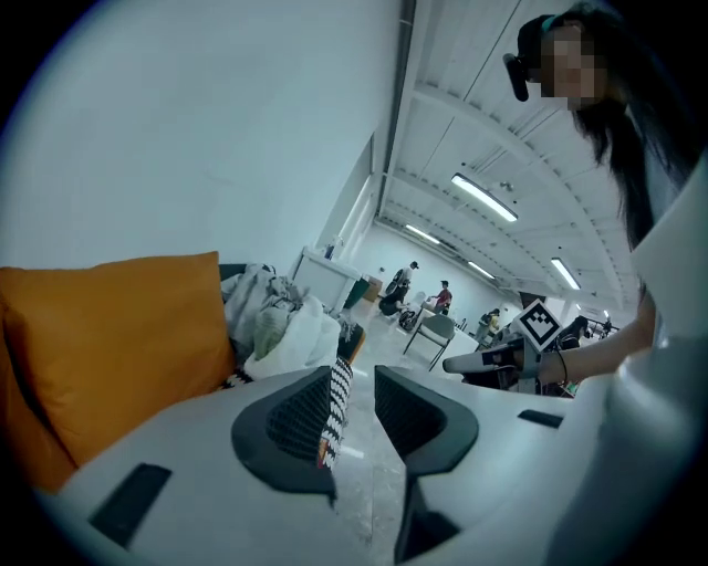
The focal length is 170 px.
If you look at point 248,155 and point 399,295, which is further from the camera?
point 399,295

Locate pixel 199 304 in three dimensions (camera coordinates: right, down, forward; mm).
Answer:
(-388, 43, 341)

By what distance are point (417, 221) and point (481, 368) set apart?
16.669 ft

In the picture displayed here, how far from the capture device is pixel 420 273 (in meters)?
4.87

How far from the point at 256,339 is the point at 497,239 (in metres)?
4.79

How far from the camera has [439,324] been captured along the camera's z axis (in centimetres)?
198.7

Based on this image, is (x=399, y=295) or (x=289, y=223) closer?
(x=289, y=223)

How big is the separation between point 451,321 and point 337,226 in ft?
6.99

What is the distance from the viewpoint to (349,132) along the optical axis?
95.7 centimetres

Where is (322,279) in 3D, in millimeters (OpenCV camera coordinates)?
(-235, -68, 1340)

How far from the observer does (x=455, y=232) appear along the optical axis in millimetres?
4191

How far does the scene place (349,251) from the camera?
4.15m

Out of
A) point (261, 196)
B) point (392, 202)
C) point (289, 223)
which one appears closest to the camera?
point (261, 196)

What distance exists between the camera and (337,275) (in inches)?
52.49

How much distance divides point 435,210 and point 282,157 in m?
4.15

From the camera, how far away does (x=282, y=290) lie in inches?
30.80

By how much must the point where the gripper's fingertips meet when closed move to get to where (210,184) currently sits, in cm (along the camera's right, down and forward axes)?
(-41.0, -35.1, 23.9)

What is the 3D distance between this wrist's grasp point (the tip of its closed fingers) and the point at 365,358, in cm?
173.6

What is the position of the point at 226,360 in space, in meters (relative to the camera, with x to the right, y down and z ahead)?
(-0.380, 0.224, 0.416)

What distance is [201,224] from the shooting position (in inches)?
15.26

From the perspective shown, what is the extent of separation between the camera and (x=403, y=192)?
3.69 meters

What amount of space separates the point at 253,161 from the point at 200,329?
560 mm

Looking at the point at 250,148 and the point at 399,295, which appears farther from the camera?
the point at 399,295

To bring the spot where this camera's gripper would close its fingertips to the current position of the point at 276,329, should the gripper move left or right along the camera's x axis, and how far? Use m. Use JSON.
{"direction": "left", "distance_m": 0.243}

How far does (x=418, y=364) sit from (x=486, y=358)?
7.283 ft

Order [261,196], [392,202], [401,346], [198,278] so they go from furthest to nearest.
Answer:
[392,202] > [401,346] > [261,196] > [198,278]

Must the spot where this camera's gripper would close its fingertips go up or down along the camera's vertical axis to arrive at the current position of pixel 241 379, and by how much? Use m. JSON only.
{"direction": "down", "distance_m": 0.250}
